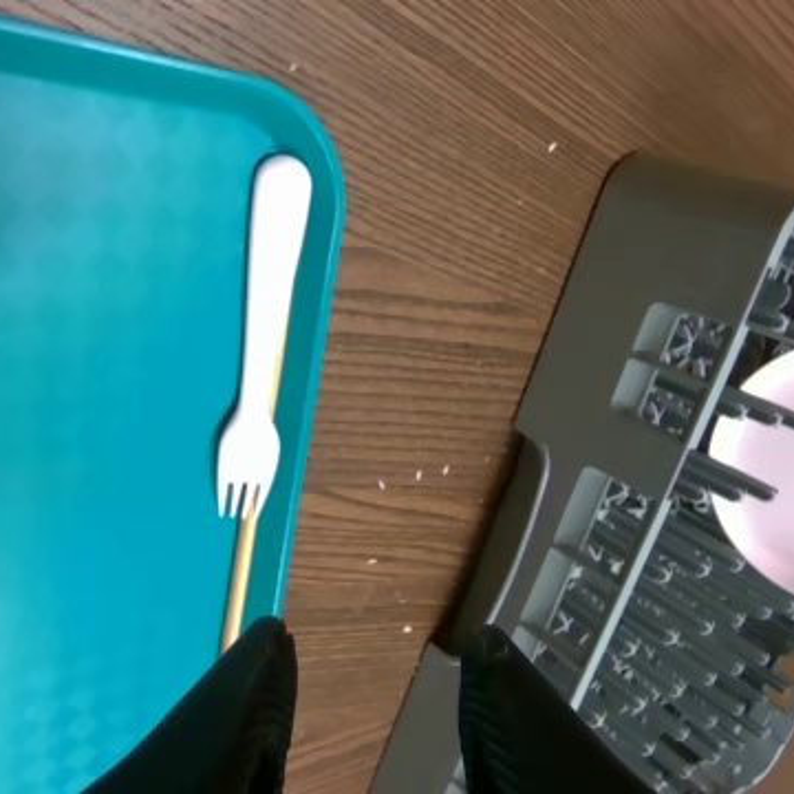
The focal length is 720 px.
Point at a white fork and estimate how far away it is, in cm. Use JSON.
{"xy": [248, 464], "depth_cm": 30.8}
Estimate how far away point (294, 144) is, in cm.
27.1
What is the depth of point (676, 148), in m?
0.426
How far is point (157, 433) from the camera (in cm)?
29.1
